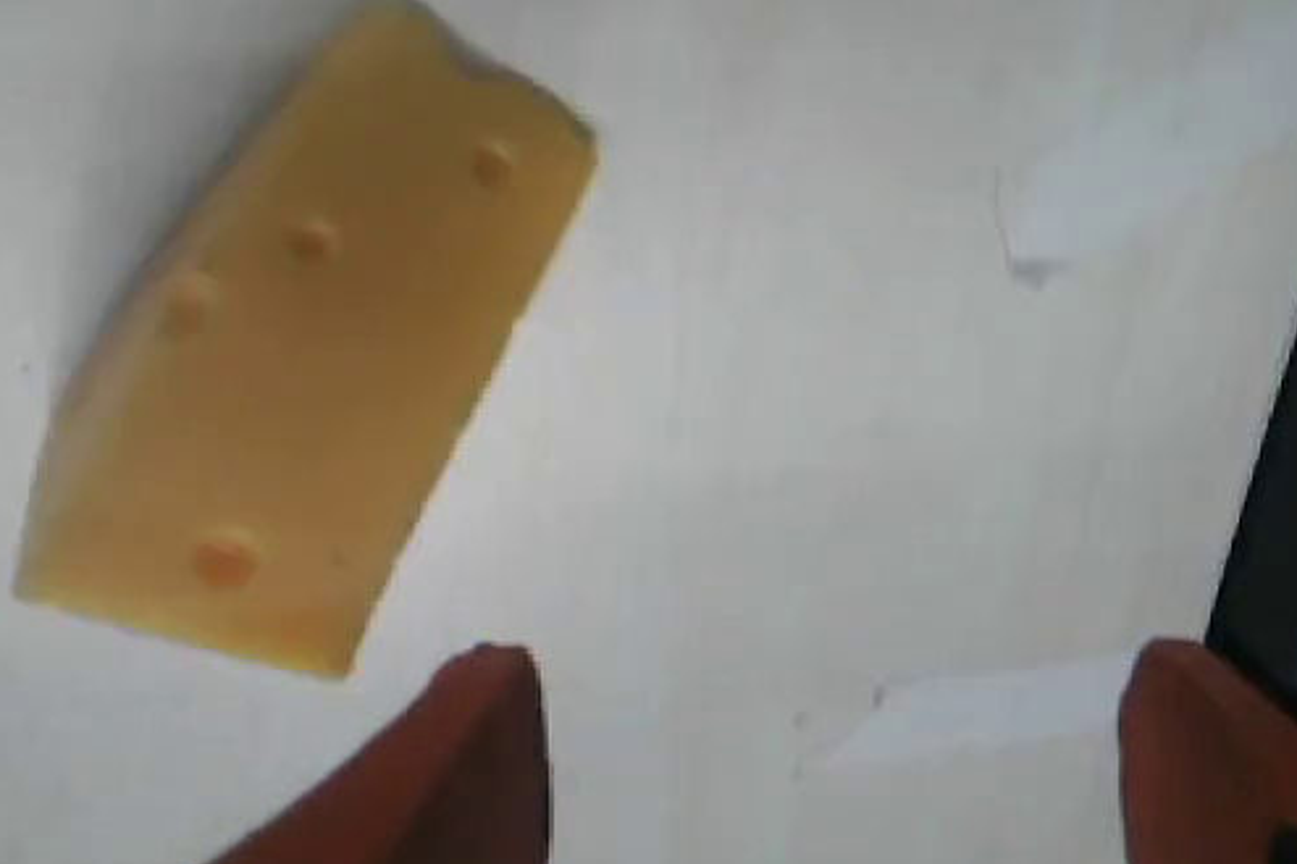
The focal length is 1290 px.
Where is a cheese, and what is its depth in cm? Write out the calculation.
Pixel: (258, 426)
Opposite edges: (158, 631), (450, 37)
Apparent span = √((450 - 158)² + (631 - 37)²) = 662 px
Real span ≈ 7.3 cm
Distance from the camera = focal length · real span / apparent span = 1290 · 7.3 / 662 = 14.2 cm
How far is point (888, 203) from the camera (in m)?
0.18
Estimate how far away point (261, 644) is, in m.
0.13
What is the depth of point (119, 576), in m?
0.13
